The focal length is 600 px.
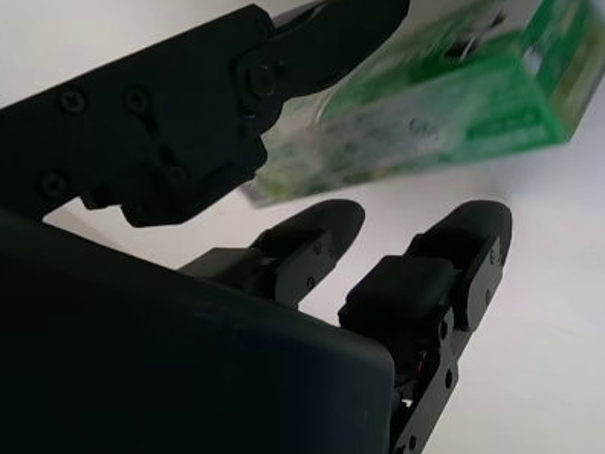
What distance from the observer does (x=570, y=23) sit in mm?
118

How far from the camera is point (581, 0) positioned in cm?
12.2

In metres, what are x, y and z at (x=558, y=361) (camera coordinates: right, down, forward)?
(0.120, 0.063, 0.277)

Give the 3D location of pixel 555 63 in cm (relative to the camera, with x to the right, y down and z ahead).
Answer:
(4.9, -3.2, 11.2)

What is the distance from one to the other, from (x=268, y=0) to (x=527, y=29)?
0.329 ft

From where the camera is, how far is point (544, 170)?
0.582 ft

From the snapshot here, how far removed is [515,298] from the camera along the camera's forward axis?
250mm

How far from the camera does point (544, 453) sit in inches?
15.12

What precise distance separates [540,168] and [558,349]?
0.124 metres

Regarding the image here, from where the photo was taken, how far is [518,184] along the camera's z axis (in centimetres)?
18.8

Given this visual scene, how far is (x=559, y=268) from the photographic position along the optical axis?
0.706ft

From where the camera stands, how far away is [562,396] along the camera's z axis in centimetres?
30.5
